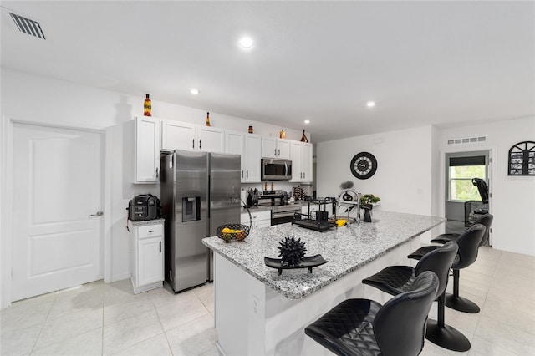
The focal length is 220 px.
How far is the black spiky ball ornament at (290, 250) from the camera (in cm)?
118.2
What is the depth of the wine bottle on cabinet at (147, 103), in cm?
305.1
